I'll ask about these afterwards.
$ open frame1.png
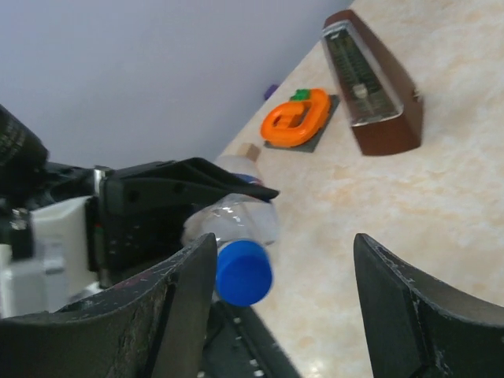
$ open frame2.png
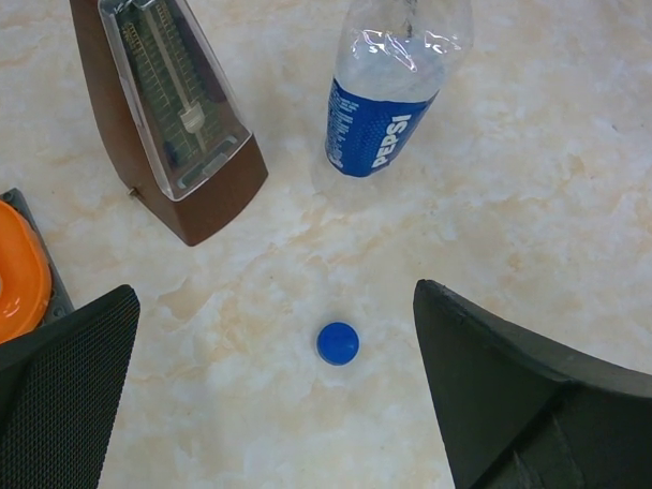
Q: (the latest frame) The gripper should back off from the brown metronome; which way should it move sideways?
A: Right
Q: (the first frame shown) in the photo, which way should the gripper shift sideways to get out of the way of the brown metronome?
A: Left
